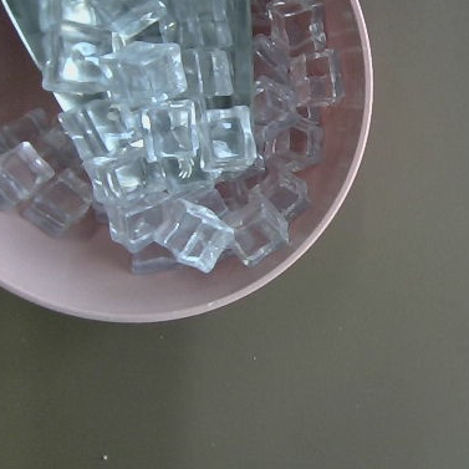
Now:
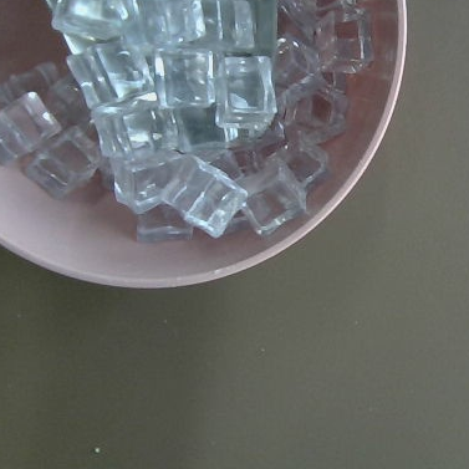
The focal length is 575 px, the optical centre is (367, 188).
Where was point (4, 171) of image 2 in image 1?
[2, 215]
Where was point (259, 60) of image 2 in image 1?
[238, 109]
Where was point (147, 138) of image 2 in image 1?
[137, 183]
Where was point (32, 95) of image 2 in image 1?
[26, 144]
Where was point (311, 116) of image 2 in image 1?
[289, 148]
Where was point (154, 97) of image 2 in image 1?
[142, 145]
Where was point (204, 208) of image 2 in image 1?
[195, 247]
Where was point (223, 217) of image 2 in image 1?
[212, 252]
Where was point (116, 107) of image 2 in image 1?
[107, 158]
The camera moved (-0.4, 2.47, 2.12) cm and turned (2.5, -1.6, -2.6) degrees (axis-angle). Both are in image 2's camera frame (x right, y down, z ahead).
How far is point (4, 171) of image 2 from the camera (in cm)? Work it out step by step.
In image 1: (2, 215)
Lens distortion: small
Without the rotation = (2, 215) rotated by (-2.5, 1.6, 2.6) degrees = (22, 224)
Parallax in y = 224 - 171 = 53 px
Pixels from centre = 224 - 188 = 36 px
Depth = (focal length × move down - pixels from centre × move ahead) / parallax = (575 × 2.47 - 36 × 2.12) / 53 = (1420.25 - 76.32) / 53 = 1343.93 / 53 = 25.4 cm
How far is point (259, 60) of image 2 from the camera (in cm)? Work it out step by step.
In image 1: (238, 109)
Lens distortion: small
Without the rotation = (238, 109) rotated by (-2.5, 1.6, 2.6) degrees = (258, 129)
Parallax in y = 129 - 60 = 69 px
Pixels from centre = 129 - 188 = -59 px
Depth = (focal length × move down - pixels from centre × move ahead) / parallax = (575 × 2.47 - (-59) × 2.12) / 69 = (1420.25 - (-125.08)) / 69 = 1545.33 / 69 = 22.4 cm
